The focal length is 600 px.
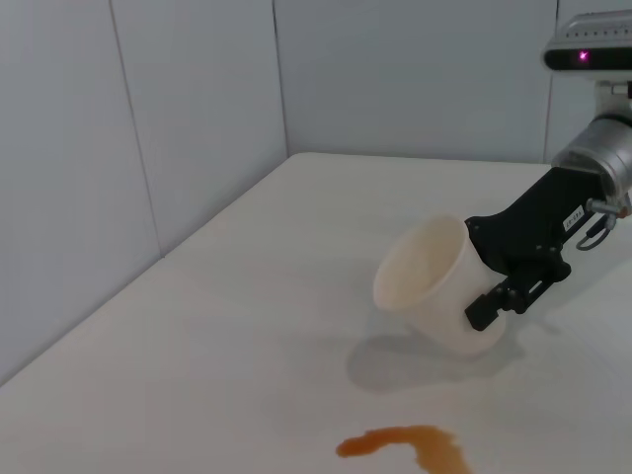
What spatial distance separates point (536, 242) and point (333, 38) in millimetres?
588

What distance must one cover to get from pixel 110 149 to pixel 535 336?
0.417 metres

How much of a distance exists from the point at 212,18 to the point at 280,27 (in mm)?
200

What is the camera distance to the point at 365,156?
3.143 ft

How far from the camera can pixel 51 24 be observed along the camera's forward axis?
49.4 centimetres

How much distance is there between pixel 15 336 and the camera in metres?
0.484

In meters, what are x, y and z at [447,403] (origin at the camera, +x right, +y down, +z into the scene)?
(0.098, 0.116, 0.429)

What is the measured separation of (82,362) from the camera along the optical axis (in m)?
0.494

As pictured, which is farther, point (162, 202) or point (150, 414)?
point (162, 202)

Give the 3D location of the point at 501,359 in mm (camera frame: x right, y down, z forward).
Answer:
(149, 94, 470)

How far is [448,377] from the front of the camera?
0.454m

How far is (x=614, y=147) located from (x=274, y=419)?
0.971ft

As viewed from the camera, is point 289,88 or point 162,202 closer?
point 162,202

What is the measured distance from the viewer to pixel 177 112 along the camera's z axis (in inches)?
26.64

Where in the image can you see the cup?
(435, 287)

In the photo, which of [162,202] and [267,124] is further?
[267,124]

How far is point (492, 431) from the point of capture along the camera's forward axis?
40.2 cm

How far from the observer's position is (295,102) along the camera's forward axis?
95.8 cm
